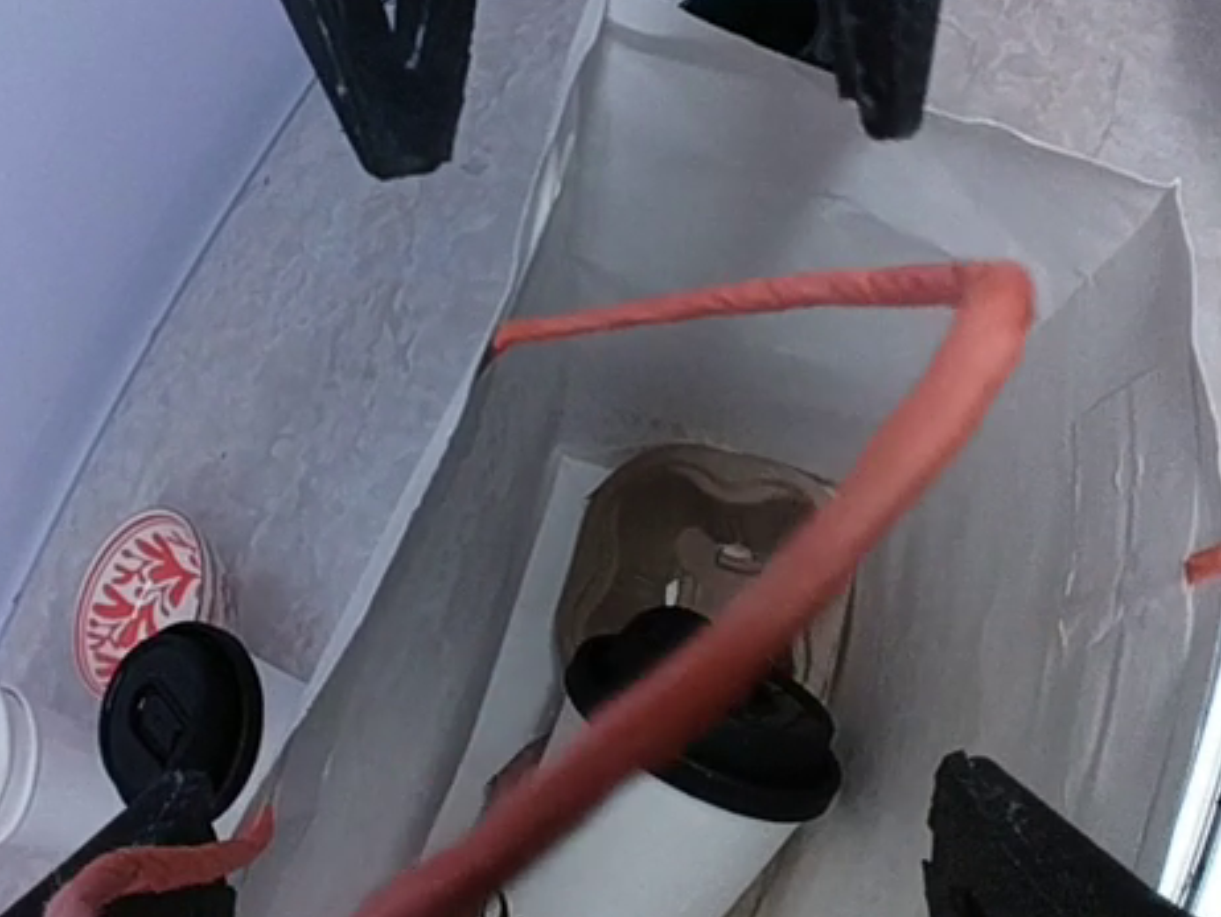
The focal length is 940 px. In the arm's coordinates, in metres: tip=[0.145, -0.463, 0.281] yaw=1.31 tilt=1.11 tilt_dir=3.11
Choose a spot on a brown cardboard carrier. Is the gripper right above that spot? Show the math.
Brown cardboard carrier: pixel (693, 519)
Spot straight below the gripper: (884, 874)
Offset right in the picture ≈ -0.053 m
Offset up in the picture ≈ 0.148 m
Picture right, in the arm's axes = (cos(yaw), sin(yaw)) = (cos(1.31), sin(1.31)) = (0.258, 0.966)
Picture up, in the arm's axes = (-sin(yaw), cos(yaw)) = (-0.966, 0.258)
Move = offset right · picture right + offset up · picture up = -0.053 · (0.258, 0.966) + 0.148 · (-0.966, 0.258) = (-0.157, -0.013) m
New position = tip + move = (0.145, -0.463) + (-0.157, -0.013) = (-0.012, -0.476) m
Distance to move = √((-0.157)² + (-0.013)²) = 0.158 m
Lined up (within 0.02 m)? 0.158 ≥ 0.02, so no
